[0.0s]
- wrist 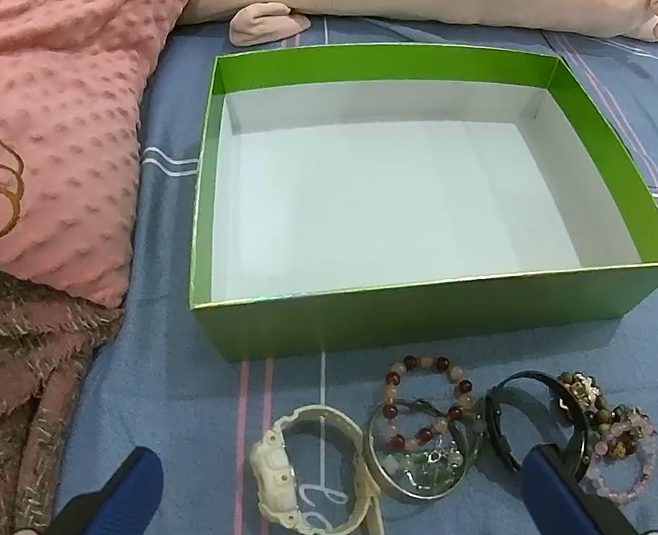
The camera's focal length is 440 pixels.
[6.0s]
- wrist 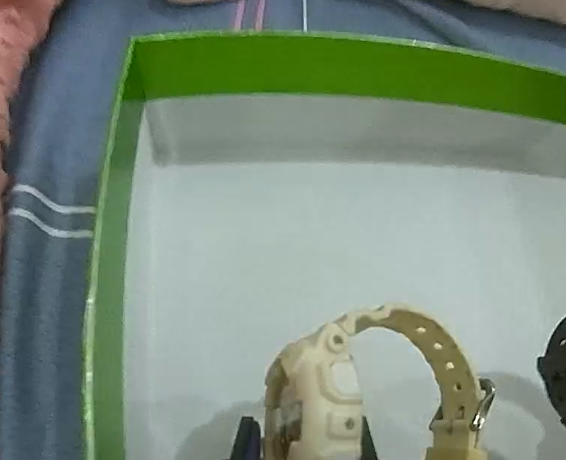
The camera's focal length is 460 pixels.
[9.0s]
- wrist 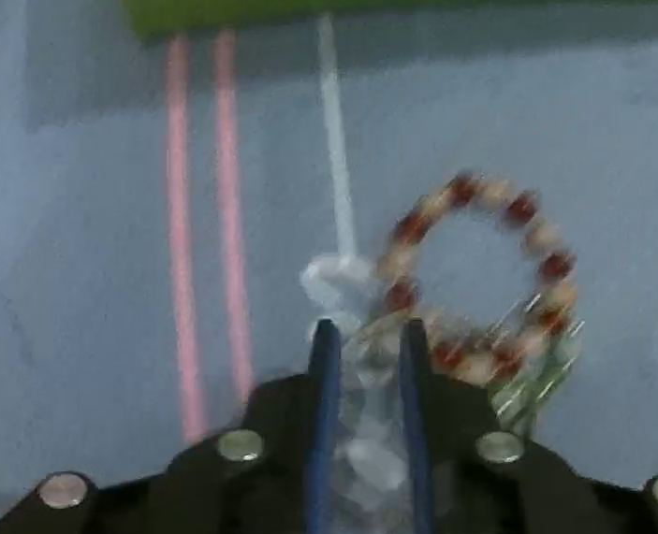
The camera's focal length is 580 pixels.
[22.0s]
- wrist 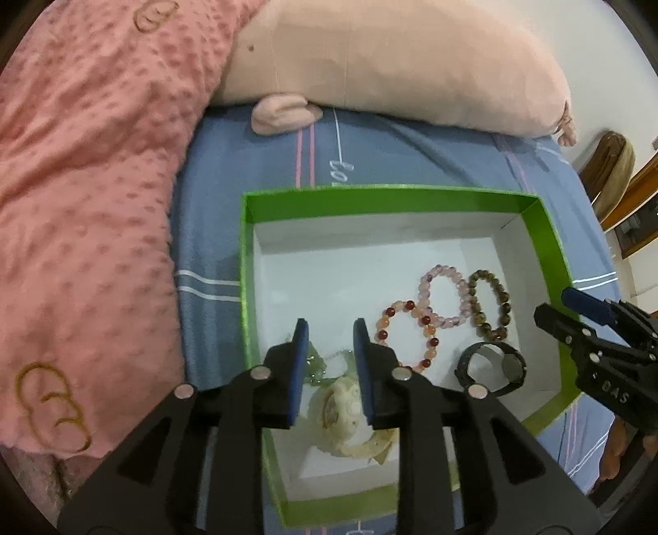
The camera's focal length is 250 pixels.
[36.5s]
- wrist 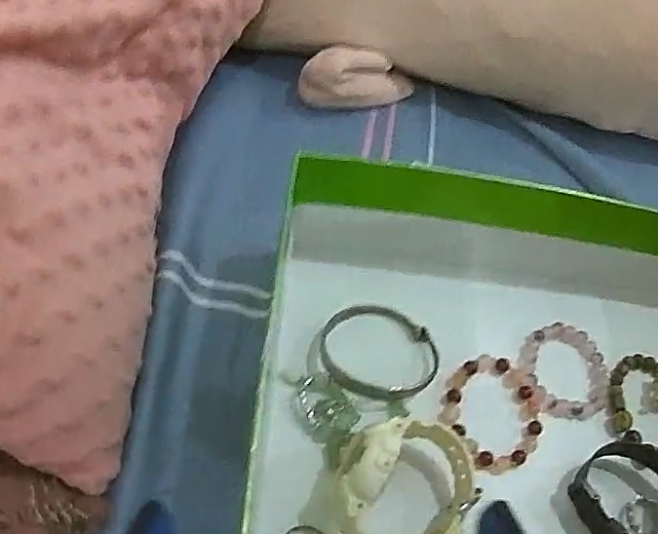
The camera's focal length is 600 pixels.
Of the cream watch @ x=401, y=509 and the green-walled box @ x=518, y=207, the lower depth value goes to the cream watch.
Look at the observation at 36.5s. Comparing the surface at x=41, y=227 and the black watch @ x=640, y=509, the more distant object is the black watch @ x=640, y=509.
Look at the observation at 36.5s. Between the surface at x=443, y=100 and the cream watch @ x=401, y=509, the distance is 32.4 centimetres.
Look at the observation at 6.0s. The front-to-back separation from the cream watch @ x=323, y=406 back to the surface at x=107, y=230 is 4.0 centimetres.
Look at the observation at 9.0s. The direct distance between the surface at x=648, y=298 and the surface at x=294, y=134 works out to 12.4 centimetres.
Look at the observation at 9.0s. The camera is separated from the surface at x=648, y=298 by 16.7 centimetres.
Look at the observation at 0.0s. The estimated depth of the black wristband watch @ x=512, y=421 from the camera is 22.8 centimetres.
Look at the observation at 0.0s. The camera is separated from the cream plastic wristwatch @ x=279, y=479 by 17.8 centimetres.
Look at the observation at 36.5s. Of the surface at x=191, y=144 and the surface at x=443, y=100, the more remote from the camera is the surface at x=443, y=100.
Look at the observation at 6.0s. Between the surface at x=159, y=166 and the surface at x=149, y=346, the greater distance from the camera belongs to the surface at x=159, y=166.
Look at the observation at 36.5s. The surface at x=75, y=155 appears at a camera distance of 27.3 centimetres.
